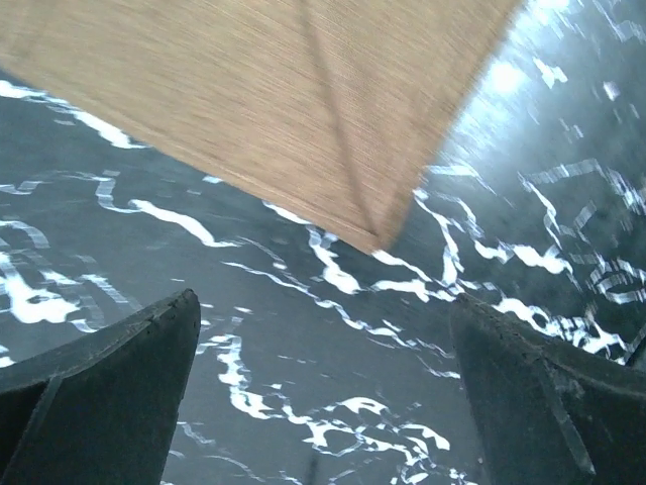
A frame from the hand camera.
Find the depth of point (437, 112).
About 23.3 cm.
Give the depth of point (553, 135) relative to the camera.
About 23.7 cm.
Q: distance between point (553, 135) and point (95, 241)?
About 27.2 cm.
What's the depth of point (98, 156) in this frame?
About 25.2 cm.
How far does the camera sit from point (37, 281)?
About 27.4 cm.
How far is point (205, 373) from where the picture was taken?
About 28.6 cm.
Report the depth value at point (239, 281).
About 26.8 cm.
